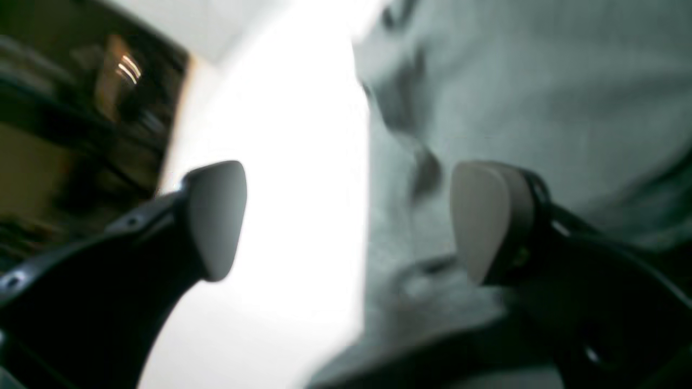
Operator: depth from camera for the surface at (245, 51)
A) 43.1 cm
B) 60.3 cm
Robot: B) 60.3 cm
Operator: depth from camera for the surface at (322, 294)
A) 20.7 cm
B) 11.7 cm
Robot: A) 20.7 cm
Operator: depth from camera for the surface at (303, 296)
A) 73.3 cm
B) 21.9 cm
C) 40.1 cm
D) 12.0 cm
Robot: B) 21.9 cm
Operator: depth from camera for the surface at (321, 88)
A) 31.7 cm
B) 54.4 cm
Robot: A) 31.7 cm
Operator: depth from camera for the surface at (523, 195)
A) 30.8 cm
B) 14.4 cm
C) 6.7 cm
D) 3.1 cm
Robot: C) 6.7 cm
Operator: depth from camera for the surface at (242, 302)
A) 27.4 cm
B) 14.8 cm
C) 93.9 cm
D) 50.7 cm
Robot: A) 27.4 cm
